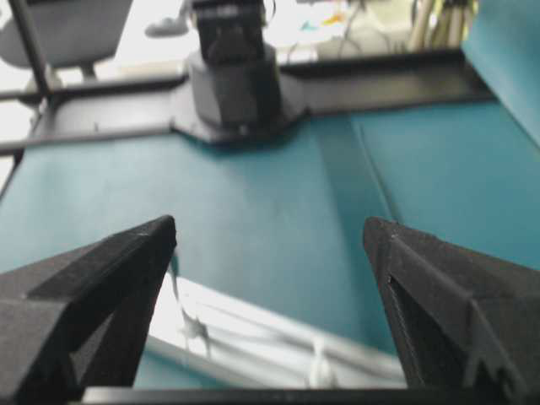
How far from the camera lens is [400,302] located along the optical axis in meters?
0.130

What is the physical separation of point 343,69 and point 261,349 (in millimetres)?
573

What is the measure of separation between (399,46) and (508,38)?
31.5 cm

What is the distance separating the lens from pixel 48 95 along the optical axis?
2.890 feet

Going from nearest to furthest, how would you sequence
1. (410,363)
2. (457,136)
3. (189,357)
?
(410,363) < (189,357) < (457,136)

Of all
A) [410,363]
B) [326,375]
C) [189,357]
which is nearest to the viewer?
[410,363]

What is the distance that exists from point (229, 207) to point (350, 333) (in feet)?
0.730

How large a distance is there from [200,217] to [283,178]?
11.8cm

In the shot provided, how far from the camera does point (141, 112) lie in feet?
2.716

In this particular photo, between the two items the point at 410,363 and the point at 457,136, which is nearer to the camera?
the point at 410,363

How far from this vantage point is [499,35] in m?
0.793

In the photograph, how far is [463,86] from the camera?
82.4 cm

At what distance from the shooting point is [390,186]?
2.137ft

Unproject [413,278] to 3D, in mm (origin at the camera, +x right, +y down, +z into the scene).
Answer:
(31, 14, 114)

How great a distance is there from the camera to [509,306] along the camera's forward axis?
87mm

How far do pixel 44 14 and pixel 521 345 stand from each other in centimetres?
204.5

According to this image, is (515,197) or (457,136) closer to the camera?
(515,197)

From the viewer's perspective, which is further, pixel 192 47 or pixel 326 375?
pixel 192 47

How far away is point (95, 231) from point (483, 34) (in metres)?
0.636

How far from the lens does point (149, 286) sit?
0.135 metres

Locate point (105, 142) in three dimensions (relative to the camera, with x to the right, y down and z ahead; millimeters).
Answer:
(-228, -96, 770)

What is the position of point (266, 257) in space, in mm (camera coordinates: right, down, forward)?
(-1, 49, 570)

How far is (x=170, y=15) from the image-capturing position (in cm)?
121.0
